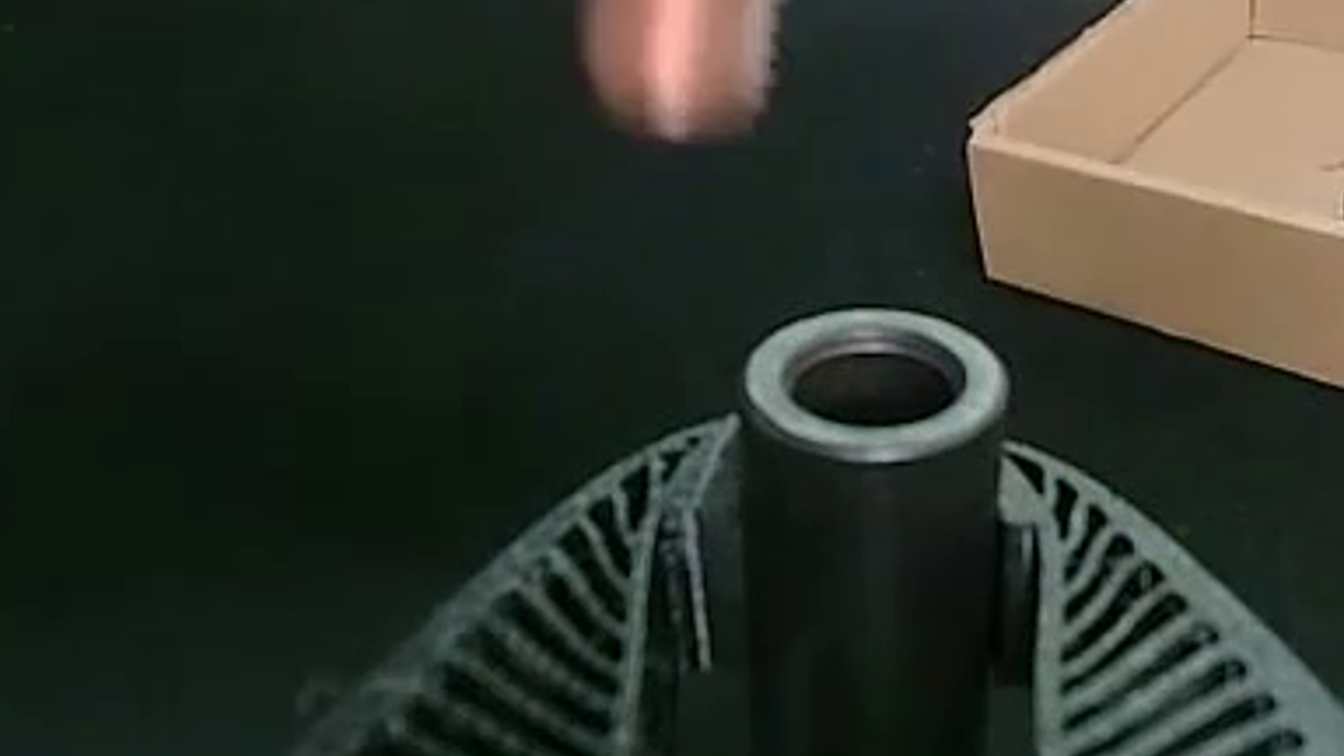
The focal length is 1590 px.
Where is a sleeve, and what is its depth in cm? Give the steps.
Location: (869, 628)
Endpoints: (740, 567), (999, 577)
Apparent span = √((999 - 740)² + (577 - 567)²) = 259 px
Actual span ≈ 2.0 cm
Distance from the camera = focal length · actual span / apparent span = 1590 · 2.0 / 259 = 12.3 cm
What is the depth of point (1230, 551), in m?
0.298
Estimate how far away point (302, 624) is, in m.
0.306
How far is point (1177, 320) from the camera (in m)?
0.350
